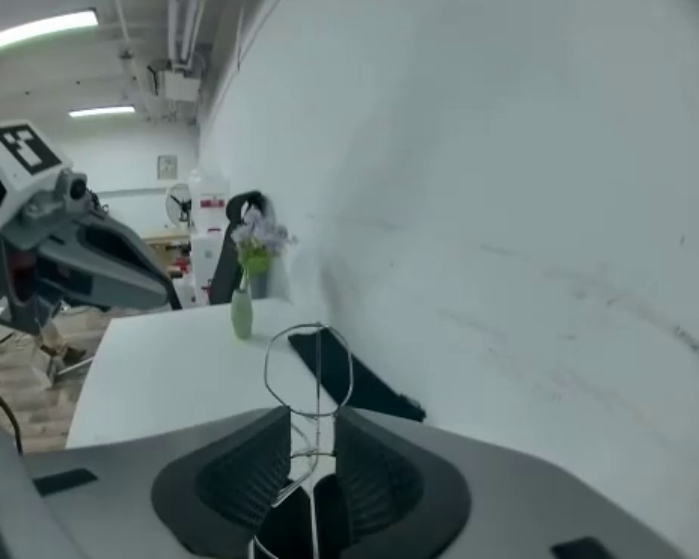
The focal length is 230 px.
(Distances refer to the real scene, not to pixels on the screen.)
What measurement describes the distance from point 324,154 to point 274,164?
1.121 ft

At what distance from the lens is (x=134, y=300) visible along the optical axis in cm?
12.1

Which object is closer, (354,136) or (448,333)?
(448,333)

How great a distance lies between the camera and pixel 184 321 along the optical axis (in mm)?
544

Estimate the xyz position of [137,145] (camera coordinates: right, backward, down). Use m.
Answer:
(-3.878, -2.933, -2.690)

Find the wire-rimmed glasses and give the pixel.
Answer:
(311, 368)

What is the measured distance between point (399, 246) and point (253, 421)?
1.198ft

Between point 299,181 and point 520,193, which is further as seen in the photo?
point 299,181

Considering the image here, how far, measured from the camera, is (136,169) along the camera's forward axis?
3055 mm

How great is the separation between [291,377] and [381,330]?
0.21 metres

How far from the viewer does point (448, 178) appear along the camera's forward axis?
1.045 ft

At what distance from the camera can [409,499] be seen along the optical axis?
52mm

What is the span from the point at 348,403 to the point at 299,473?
0.512 ft

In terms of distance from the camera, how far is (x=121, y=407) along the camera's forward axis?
24.3 centimetres

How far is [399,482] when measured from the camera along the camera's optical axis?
0.192 ft

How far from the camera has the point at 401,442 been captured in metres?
0.07

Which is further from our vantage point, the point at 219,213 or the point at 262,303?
the point at 219,213

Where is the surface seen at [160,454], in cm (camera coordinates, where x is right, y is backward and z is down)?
(-6.1, -4.7, 5.8)
